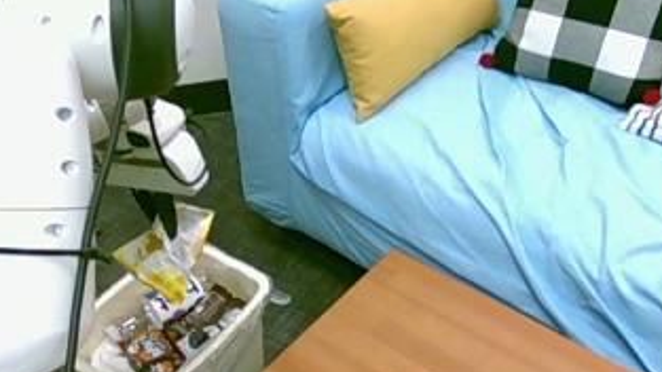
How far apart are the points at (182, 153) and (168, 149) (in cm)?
1.9
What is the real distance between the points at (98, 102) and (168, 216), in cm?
27.1
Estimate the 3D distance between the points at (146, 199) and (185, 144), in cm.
12.9
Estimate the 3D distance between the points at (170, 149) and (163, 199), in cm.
11.6
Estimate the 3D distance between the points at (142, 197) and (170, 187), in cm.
7.8
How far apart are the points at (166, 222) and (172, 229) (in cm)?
2.0
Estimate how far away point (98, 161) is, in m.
1.110
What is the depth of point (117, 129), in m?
0.924
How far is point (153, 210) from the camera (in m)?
1.141
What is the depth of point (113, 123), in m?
0.913
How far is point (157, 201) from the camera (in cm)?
112.0
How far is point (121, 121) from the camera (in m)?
0.917
